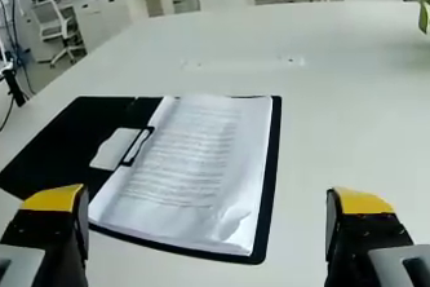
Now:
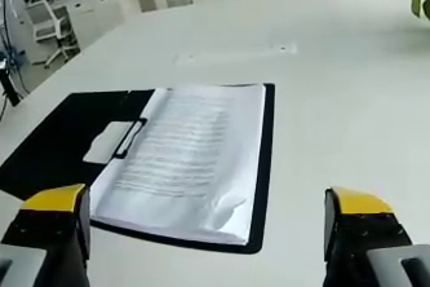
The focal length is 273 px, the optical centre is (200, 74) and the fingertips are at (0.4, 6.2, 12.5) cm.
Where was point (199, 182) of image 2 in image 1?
[206, 193]
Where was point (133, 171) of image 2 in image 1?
[140, 179]
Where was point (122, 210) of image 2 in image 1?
[128, 217]
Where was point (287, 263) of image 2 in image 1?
[290, 273]
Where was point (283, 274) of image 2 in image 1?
[286, 284]
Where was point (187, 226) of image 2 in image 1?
[194, 236]
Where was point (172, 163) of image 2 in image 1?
[178, 173]
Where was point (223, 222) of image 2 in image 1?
[229, 233]
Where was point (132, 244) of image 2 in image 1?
[138, 252]
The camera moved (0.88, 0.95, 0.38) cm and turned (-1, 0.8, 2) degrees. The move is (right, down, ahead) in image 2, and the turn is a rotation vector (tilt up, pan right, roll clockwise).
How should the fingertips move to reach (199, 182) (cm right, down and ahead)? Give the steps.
Same point in image 1: (206, 193)
Lens distortion: small
With the camera's turn undone = (206, 193) rotated by (1, -0.8, -2) degrees = (206, 187)
Shift in x = 206 - 199 = 7 px, too small to triangulate
Estimated depth: about 30.7 cm
Right of the camera: about -0.2 cm
Down from the camera: about 12.9 cm
From the fingertips = (right, down, depth) - fingertips = (-0.2, 12.9, 30.7) - (0.4, 6.2, 12.5) = (-0.6, 6.7, 18.2) cm
Between the fingers? no
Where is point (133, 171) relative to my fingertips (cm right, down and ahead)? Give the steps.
Same point in image 1: (140, 179)
Lens distortion: small
With the camera's turn undone = (140, 179) rotated by (1, -0.8, -2) degrees = (140, 176)
Shift in x = 140 - 133 = 7 px, too small to triangulate
Estimated depth: about 34.5 cm
Right of the camera: about -9.1 cm
Down from the camera: about 13.1 cm
From the fingertips = (right, down, depth) - fingertips = (-9.1, 13.1, 34.5) - (0.4, 6.2, 12.5) = (-9.5, 6.9, 22.0) cm
Between the fingers? no
